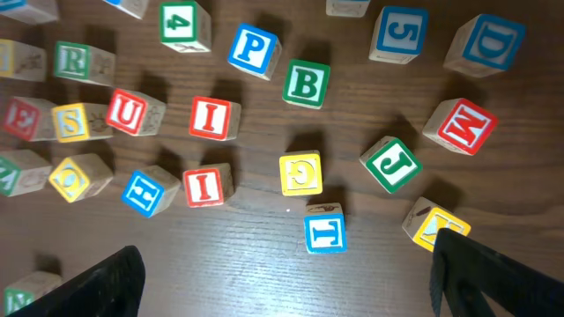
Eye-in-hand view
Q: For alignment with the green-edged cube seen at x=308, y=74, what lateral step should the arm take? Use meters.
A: 0.020 meters to the right.
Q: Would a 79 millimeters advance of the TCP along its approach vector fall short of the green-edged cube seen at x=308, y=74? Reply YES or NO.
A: YES.
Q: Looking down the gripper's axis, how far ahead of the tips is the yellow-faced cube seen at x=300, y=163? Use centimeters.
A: 12.0 centimeters.
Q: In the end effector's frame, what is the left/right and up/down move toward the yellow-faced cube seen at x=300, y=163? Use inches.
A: 0.6 inches to the right; 0.8 inches down.
